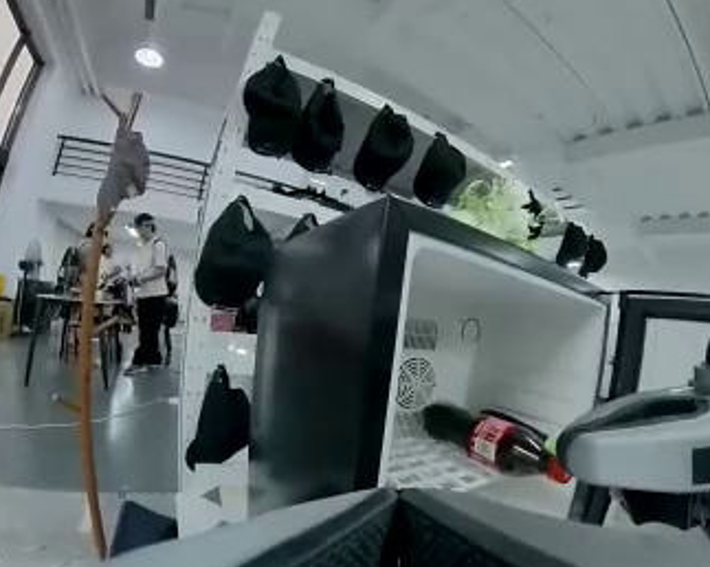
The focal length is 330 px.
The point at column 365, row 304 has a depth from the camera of 223 millimeters.
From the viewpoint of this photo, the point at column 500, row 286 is 363 millimeters away.
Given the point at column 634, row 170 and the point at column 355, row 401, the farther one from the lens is the point at column 634, row 170.
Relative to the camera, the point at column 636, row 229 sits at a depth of 3631 millimeters.
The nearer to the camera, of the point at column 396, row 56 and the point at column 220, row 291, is the point at column 220, row 291.
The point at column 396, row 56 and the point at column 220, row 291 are 1922 millimeters apart.
